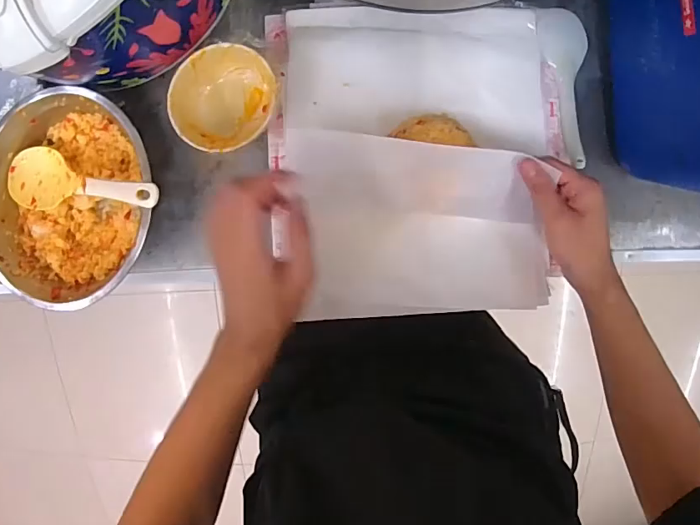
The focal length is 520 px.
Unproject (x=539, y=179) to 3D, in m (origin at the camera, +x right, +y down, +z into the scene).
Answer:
(0.168, -0.075, 0.432)

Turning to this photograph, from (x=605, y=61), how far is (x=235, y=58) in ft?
1.268

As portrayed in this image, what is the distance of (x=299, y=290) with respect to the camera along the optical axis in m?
0.395

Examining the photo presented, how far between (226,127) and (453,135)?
214mm

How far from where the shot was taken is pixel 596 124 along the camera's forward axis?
49.7 centimetres

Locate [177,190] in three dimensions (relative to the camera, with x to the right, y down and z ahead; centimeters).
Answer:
(-18.0, -7.7, 51.5)

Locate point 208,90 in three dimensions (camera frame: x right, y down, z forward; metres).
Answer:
(-0.135, -0.165, 0.459)

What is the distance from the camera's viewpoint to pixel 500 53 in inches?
18.61

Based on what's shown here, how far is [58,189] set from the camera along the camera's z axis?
466 mm

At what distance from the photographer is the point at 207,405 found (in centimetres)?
37.2

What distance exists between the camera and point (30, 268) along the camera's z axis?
46.5 cm

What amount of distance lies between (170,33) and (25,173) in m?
0.225

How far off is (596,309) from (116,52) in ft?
1.538

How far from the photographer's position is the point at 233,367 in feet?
1.283

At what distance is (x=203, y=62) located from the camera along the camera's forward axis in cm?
45.1

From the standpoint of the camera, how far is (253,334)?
389 mm
